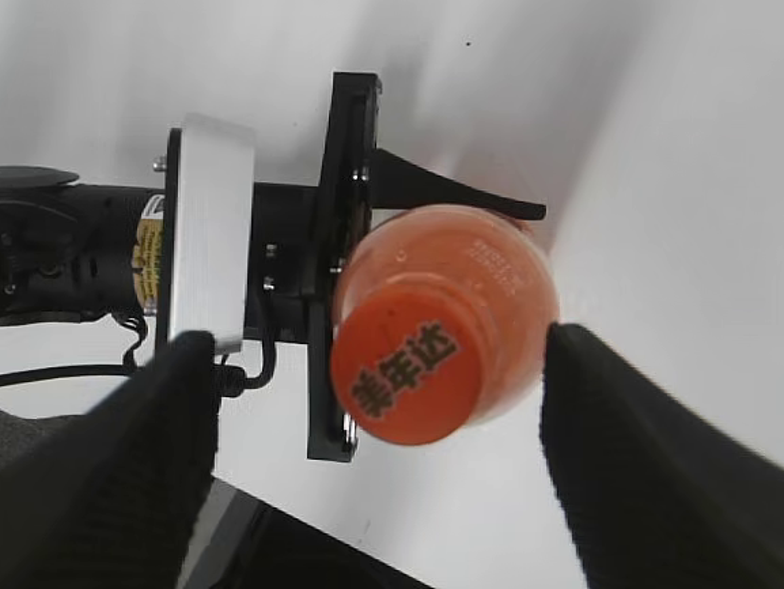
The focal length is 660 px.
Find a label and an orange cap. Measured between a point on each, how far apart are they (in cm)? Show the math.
Label: pixel (147, 249), depth ≈ 26.4 cm
Orange cap: pixel (406, 372), depth ≈ 12.0 cm
Gap in the image plane ≈ 10.0 cm
Depth gap = 26.4 - 12.0 = 14.4 cm
Straight-line distance = sqrt(gap in the image plane^2 + depth gap^2) = sqrt(10.0^2 + 14.4^2) = 17.5 cm
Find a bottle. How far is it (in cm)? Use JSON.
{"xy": [446, 309], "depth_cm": 12.2}
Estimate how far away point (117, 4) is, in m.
0.40
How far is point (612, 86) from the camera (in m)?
0.34
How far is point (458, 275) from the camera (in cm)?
14.7
